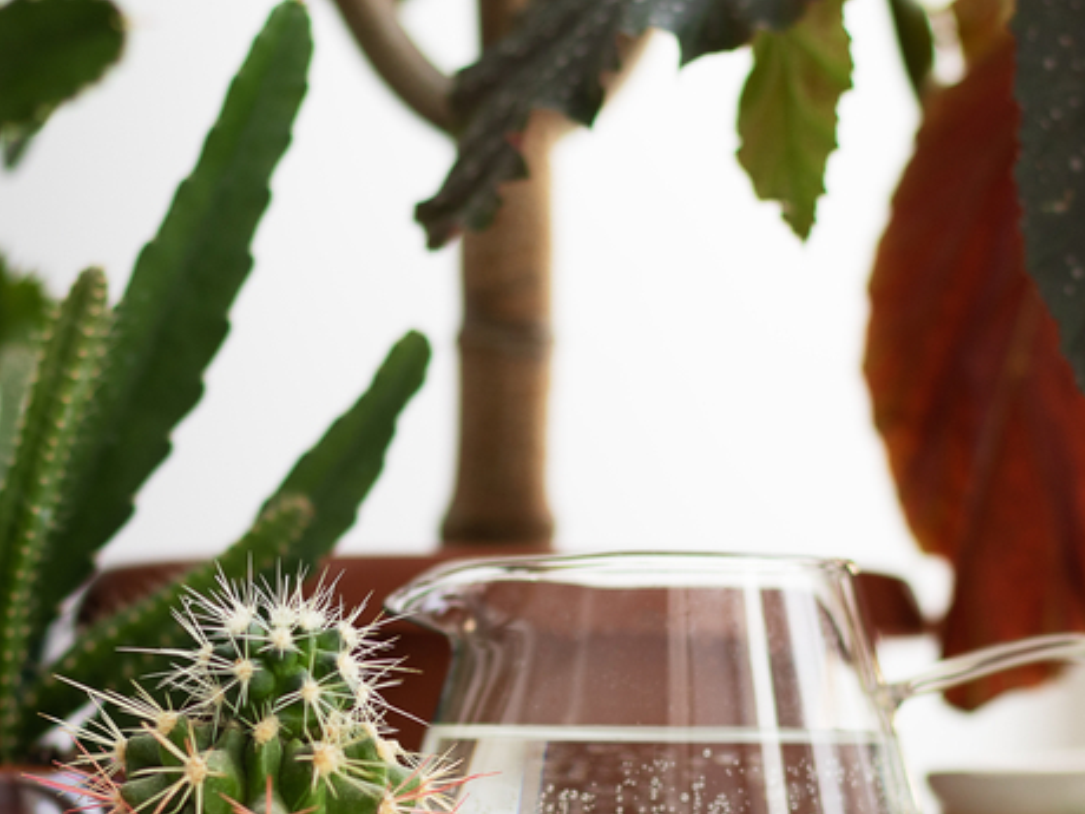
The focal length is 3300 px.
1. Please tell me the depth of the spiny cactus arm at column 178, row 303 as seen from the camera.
25.2in.
